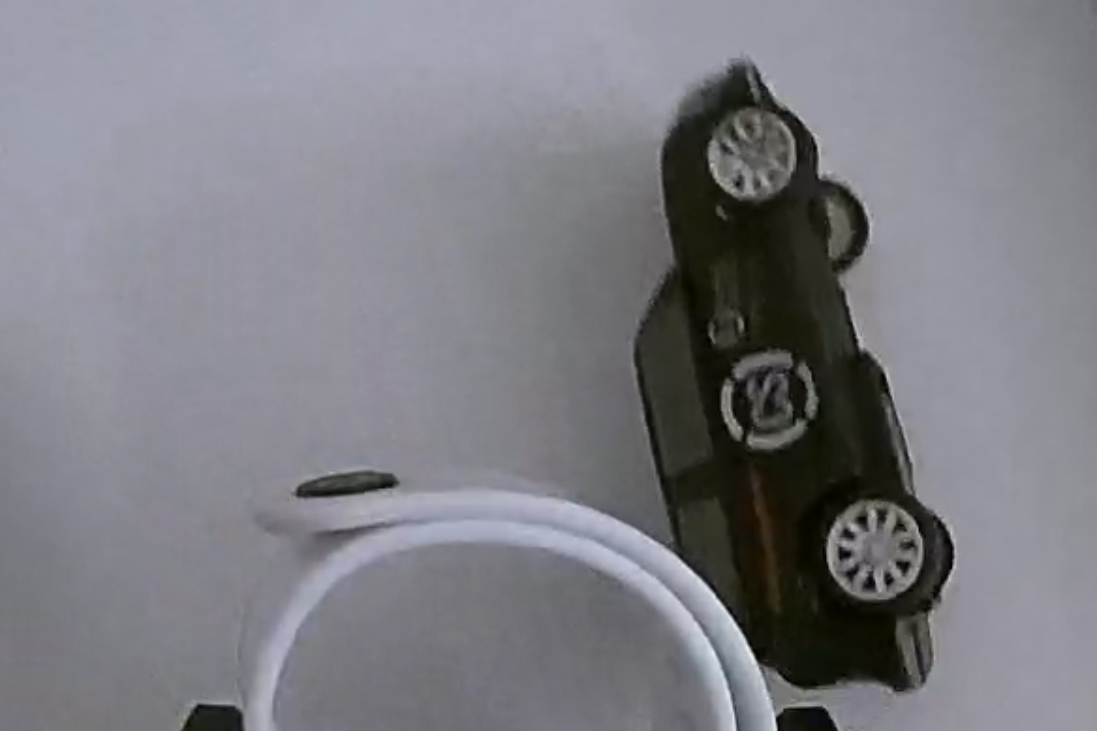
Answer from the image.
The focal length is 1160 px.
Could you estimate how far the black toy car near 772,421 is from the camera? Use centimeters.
11.6 cm
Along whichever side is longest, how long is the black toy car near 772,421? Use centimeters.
6.6 cm
